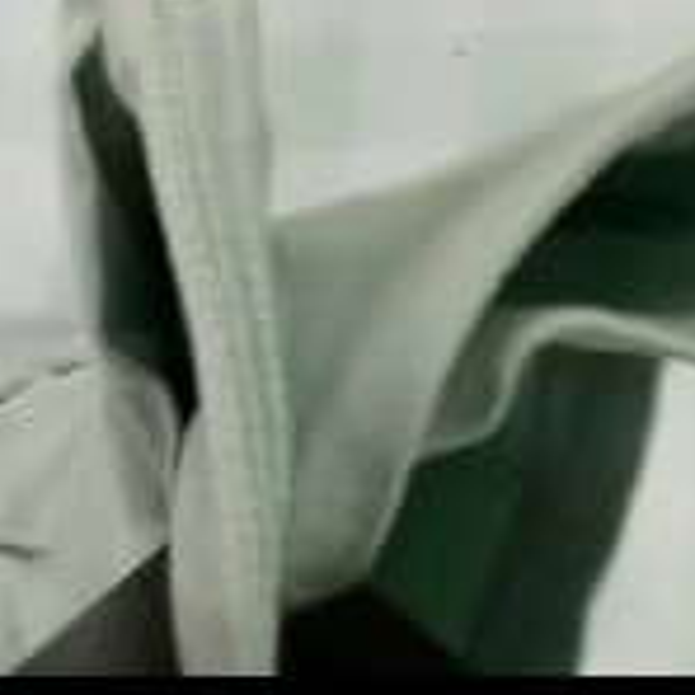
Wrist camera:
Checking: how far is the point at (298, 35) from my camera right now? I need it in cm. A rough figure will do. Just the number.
38

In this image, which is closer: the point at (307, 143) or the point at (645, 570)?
point at (645, 570)

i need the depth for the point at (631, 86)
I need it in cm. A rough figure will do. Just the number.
34

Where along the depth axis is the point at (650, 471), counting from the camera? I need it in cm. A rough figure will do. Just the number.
32

